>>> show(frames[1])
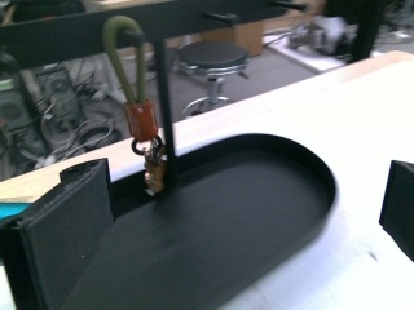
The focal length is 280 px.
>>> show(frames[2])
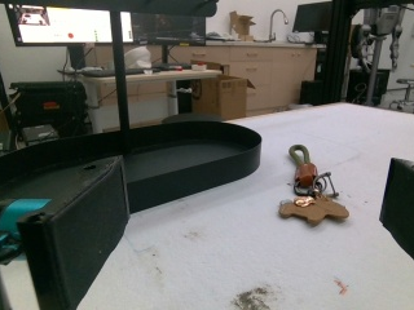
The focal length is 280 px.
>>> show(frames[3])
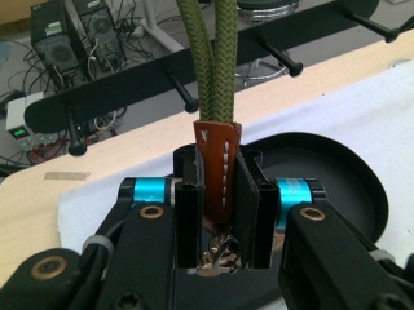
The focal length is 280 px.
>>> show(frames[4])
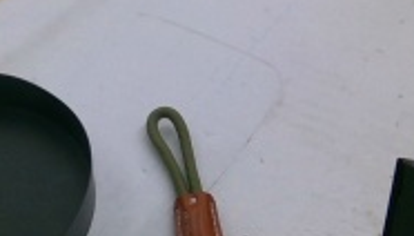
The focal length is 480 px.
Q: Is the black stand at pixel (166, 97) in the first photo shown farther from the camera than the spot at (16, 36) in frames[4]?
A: No.
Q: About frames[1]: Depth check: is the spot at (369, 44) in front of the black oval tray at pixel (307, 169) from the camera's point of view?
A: No.
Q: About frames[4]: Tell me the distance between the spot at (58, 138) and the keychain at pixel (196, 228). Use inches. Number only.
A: 4.2
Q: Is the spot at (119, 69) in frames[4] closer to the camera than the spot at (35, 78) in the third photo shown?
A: Yes.
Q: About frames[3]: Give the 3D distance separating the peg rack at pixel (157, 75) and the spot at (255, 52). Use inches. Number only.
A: 2.8
